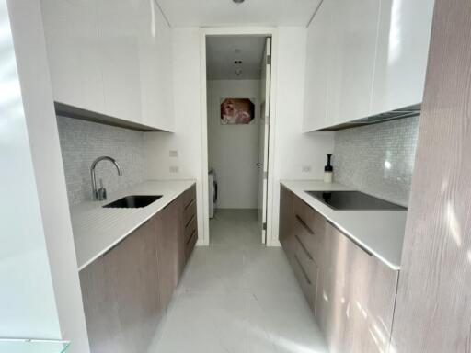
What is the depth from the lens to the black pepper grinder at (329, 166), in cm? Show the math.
Edge pixels: (328, 154), (328, 182)
True size across the line of sight ≈ 33.1 cm
Size in the image = 182 - 154 = 28 px
Focal length ≈ 210 px
Distance = focal length × true size / size in the image = 210 × 33.1 / 28 = 248.2 cm
